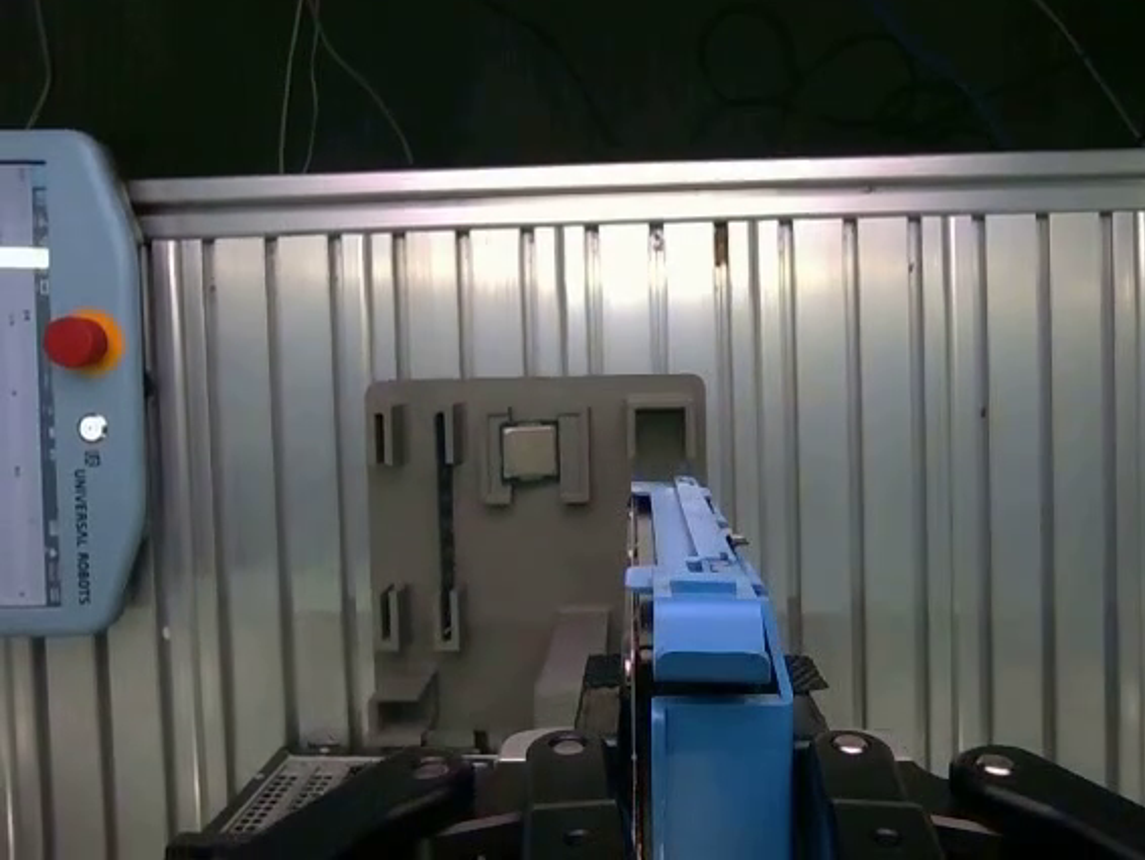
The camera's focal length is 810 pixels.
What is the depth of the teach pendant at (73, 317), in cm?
47.4
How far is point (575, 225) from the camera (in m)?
0.50
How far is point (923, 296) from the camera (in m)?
0.50
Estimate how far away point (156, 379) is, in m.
0.50
